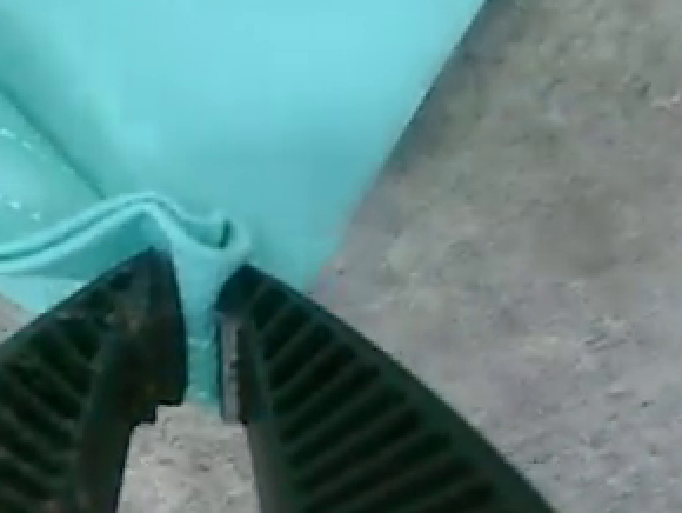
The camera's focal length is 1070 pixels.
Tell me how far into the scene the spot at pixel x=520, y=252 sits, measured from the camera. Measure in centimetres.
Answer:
17.3cm
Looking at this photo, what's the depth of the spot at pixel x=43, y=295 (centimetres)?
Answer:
16.3cm
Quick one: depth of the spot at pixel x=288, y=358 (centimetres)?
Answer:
11.6cm
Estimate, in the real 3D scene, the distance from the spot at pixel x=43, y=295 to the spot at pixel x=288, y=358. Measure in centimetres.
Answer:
6.2cm
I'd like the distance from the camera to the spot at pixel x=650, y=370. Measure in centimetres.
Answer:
18.6cm
